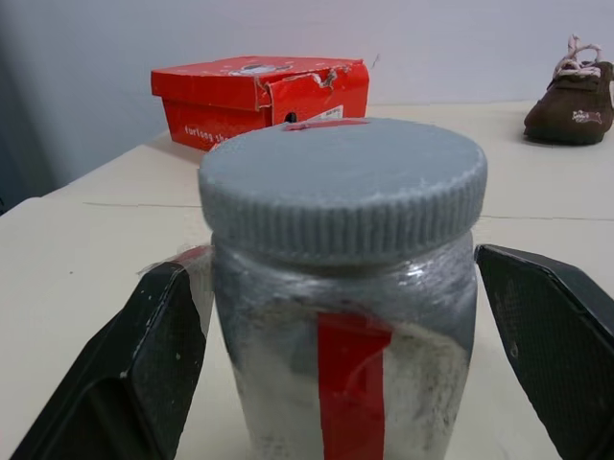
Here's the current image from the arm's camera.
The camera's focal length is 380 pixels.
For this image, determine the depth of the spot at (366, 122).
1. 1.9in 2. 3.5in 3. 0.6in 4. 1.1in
2. 3.5in
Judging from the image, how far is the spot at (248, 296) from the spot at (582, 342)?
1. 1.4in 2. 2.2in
2. 2.2in
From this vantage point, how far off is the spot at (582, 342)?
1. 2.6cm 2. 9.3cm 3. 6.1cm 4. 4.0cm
3. 6.1cm
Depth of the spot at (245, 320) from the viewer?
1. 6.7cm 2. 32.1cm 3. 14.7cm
1. 6.7cm
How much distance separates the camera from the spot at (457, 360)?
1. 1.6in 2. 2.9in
2. 2.9in
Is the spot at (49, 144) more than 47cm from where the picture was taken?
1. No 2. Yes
2. Yes
